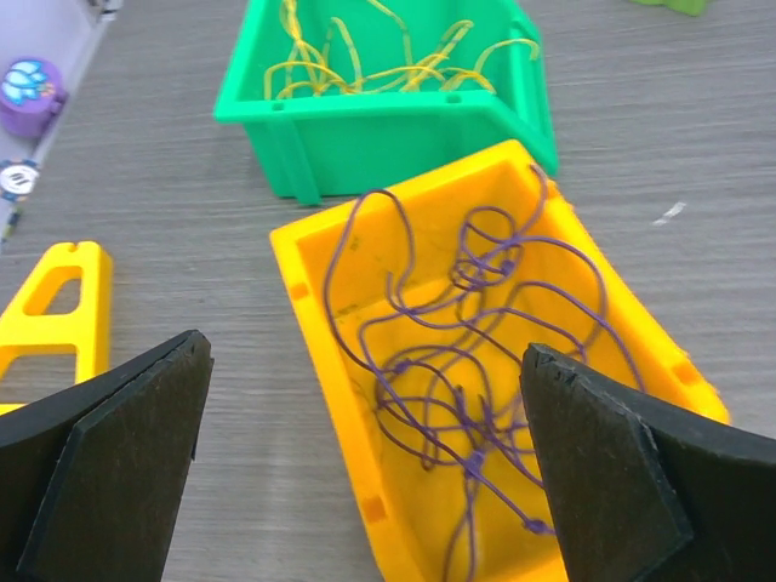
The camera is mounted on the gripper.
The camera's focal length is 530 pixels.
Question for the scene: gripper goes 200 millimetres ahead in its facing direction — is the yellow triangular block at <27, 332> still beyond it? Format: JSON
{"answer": false}
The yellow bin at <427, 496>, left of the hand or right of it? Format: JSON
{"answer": "right"}
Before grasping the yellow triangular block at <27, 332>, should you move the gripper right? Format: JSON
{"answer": false}
